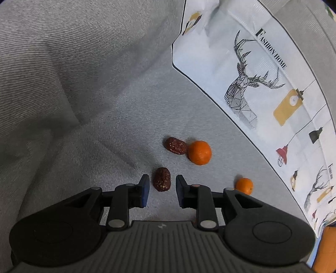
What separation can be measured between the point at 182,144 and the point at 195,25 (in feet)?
0.84

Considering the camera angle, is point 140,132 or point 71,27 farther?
point 140,132

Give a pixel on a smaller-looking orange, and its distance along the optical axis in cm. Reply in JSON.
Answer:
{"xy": [244, 186], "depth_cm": 26.1}

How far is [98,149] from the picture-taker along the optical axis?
0.19m

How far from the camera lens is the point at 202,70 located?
0.32 metres

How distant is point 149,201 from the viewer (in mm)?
198

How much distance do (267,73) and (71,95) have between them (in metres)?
0.43

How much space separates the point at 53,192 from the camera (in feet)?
0.47

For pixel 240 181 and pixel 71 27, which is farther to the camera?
pixel 240 181

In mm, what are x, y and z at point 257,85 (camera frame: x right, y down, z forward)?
(245, -142, 337)

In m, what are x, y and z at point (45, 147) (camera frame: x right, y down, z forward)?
(-0.127, 0.008, 0.132)

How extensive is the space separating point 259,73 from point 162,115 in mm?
297

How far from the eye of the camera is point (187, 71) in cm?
29.8

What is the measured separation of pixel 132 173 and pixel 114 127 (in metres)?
0.07

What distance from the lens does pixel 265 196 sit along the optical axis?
0.32m

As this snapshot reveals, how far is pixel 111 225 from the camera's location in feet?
0.19

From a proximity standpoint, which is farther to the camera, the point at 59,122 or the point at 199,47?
the point at 199,47

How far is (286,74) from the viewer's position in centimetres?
29.8
